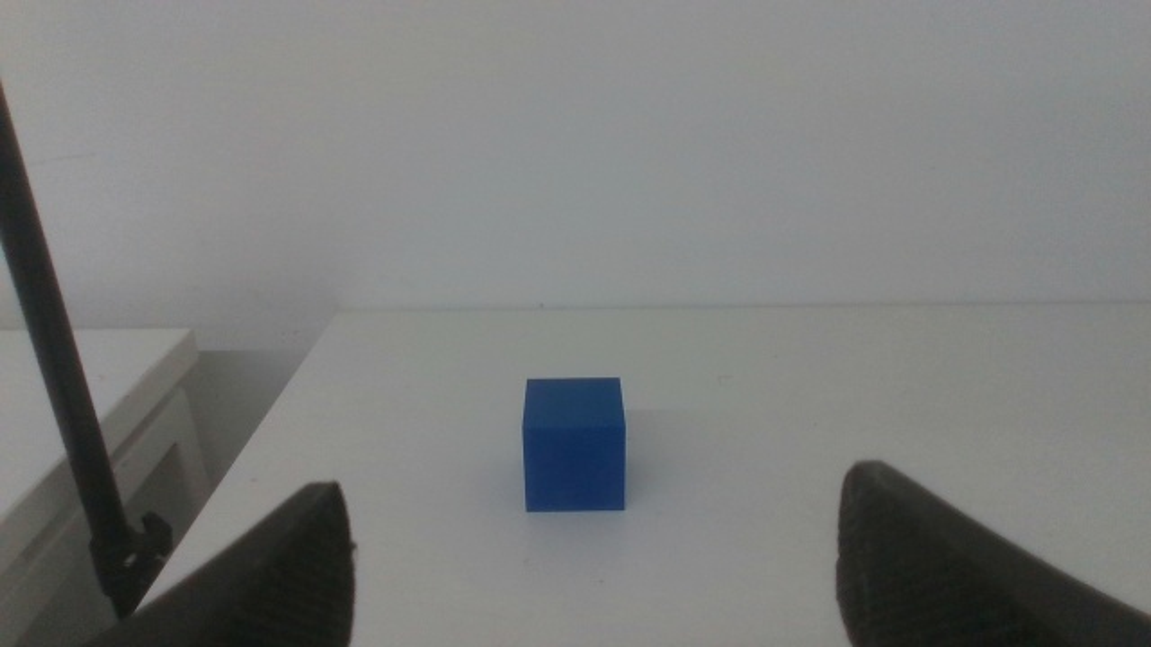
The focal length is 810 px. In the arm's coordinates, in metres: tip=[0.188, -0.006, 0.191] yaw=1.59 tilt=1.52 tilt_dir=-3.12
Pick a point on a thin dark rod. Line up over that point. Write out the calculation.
Thin dark rod: pixel (81, 443)
Where the gripper would land: below the image
Error right in the image: about -0.274 m
Error up in the image: about 0.289 m
Image right, in the arm's axes = (cos(yaw), sin(yaw)) = (cos(1.59), sin(1.59)) = (-0.019, 1.000)
Image up, in the arm's axes = (-sin(yaw), cos(yaw)) = (-1.000, -0.019)
Move = error right * image right + error up * image up = -0.274 * (-0.019, 1.000) + 0.289 * (-1.000, -0.019) = (-0.284, -0.279) m
Goal = tip + move = (0.188, -0.006) + (-0.284, -0.279) = (-0.096, -0.285) m
Length of the move = sqrt((-0.284)^2 + (-0.279)^2) = 0.398 m
Lined up before the move (within 0.02 m)? 0.398 >= 0.02, so no
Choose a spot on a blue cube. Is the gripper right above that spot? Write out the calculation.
Blue cube: pixel (572, 407)
Where the gripper would land: below the image
Error right in the image: about -0.005 m
Error up in the image: about 0.266 m
Image right, in the arm's axes = (cos(yaw), sin(yaw)) = (cos(1.59), sin(1.59)) = (-0.019, 1.000)
Image up, in the arm's axes = (-sin(yaw), cos(yaw)) = (-1.000, -0.019)
Move = error right * image right + error up * image up = -0.005 * (-0.019, 1.000) + 0.266 * (-1.000, -0.019) = (-0.266, -0.010) m
Goal = tip + move = (0.188, -0.006) + (-0.266, -0.010) = (-0.078, -0.016) m
Length of the move = sqrt((-0.266)^2 + (-0.010)^2) = 0.266 m
Lined up (within 0.02 m)? 0.266 >= 0.02, so no
